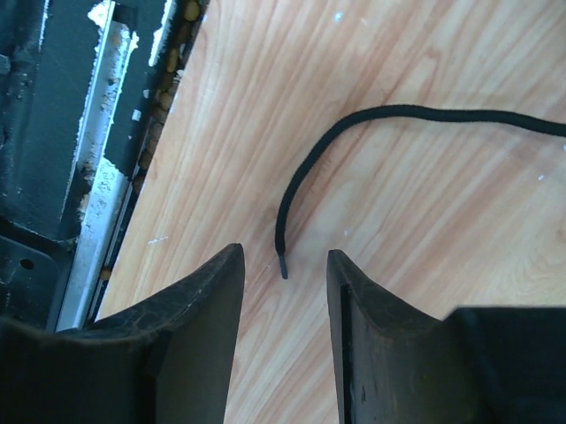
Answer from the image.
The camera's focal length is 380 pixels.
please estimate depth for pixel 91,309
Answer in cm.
20.3 cm

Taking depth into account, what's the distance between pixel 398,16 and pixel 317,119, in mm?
43 mm

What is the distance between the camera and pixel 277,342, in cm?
19.9 cm

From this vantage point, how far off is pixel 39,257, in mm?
179 mm

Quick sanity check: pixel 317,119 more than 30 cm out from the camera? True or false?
False

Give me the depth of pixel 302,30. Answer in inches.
5.0 in

